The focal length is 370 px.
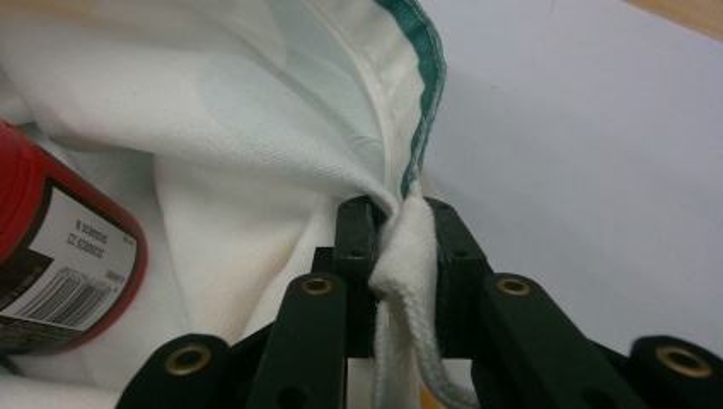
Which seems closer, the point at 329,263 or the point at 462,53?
the point at 329,263

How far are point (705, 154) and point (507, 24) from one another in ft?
0.400

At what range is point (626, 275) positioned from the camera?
151 millimetres

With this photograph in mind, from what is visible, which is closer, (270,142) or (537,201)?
(270,142)

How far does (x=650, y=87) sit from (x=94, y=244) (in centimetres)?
26.6

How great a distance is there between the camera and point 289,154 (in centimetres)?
11.0

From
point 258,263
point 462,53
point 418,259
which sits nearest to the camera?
point 418,259

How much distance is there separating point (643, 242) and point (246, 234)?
165mm

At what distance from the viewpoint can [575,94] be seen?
195 millimetres

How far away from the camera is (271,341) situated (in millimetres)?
57

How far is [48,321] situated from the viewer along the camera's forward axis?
116 millimetres

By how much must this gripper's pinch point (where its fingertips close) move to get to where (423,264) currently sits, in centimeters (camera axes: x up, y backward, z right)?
(-0.7, 3.2, 0.5)

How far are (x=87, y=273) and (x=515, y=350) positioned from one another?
0.427 ft

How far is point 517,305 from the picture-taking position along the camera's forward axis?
6.5 centimetres

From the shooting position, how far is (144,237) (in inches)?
6.15

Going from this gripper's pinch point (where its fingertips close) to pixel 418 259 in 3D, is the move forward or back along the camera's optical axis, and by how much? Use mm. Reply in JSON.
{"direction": "back", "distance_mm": 32}

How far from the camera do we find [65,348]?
133mm

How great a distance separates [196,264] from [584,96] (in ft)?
0.666

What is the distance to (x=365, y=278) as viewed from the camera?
78 millimetres

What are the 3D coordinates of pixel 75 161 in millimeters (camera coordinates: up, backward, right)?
(20, -170, -131)

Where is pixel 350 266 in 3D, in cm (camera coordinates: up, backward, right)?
(-1.3, -7.8, -0.2)

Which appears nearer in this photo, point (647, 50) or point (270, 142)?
point (270, 142)

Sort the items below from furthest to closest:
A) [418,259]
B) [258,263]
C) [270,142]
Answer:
[258,263] → [270,142] → [418,259]

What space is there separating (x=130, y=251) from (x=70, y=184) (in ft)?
0.115

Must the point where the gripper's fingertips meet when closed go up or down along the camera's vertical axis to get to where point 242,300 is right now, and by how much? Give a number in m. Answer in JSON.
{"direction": "down", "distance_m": 0.026}

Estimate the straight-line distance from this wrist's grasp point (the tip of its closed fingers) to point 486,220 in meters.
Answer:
0.068

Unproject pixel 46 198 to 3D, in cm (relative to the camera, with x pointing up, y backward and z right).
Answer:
(0.2, -10.4, -8.9)
